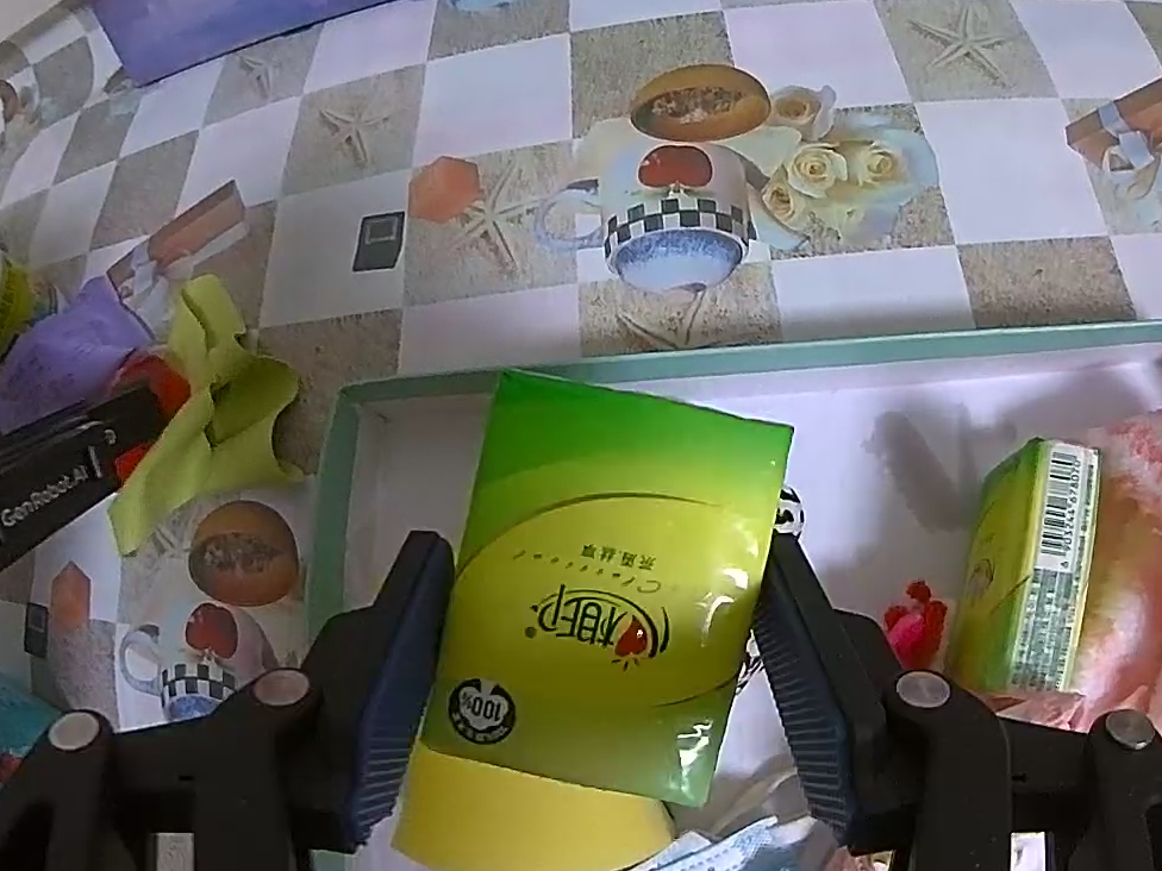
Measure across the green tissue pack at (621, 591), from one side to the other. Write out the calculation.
Physical size ≈ 4.4 cm
Edge pixels: (459, 555), (751, 620)
Size in the image = sqrt((751 - 459)^2 + (620 - 555)^2) = 299 px
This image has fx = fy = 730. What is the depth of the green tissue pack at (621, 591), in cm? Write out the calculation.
Depth = focal length * physical size / size in the image = 730 * 4.4 / 299 = 10.7 cm
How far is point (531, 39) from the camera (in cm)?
30.1
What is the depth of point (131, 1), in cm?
31.6
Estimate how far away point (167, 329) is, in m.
0.286
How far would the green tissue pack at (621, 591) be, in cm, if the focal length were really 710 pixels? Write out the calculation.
Depth = focal length * physical size / size in the image = 710 * 4.4 / 299 = 10.4 cm
